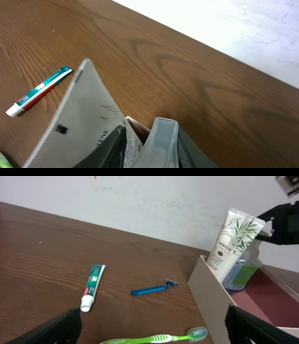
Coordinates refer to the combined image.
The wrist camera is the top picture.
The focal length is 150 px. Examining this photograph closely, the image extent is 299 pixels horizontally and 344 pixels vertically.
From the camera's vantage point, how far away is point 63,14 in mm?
490

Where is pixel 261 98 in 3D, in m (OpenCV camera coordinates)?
(0.210, 0.029, 0.278)

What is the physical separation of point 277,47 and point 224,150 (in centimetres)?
19.4

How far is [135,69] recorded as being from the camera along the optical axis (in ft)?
1.128

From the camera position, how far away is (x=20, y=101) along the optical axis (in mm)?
302

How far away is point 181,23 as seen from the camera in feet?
1.202

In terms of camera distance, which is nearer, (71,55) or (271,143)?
(271,143)

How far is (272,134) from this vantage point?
0.805 ft

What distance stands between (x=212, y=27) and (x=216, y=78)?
0.354 ft

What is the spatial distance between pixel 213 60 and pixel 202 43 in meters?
0.055

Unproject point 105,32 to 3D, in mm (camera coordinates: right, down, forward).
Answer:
(-118, -140, 421)

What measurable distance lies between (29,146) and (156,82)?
10.47 inches

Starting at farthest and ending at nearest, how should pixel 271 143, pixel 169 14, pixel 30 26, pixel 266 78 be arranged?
pixel 30 26 > pixel 169 14 > pixel 266 78 > pixel 271 143

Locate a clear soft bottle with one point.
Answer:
[161, 139]

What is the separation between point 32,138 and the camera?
282 mm

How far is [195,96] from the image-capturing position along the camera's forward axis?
29.4 cm

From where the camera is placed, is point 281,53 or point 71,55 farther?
point 71,55

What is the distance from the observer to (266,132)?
9.73 inches

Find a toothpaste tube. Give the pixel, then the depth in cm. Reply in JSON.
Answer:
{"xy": [40, 91], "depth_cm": 31.5}
